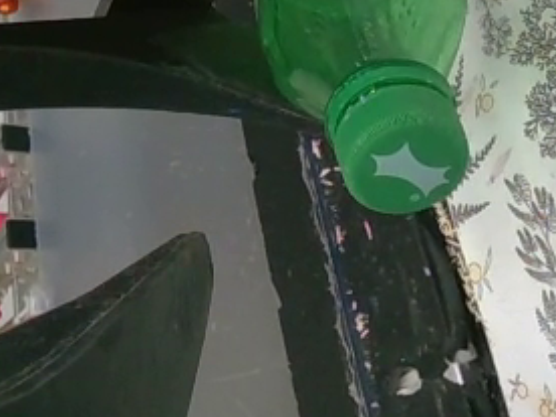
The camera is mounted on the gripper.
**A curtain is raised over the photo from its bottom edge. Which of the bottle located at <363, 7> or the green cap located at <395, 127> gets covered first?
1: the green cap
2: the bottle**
1

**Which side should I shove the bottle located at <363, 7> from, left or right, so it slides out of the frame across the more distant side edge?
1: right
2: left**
1

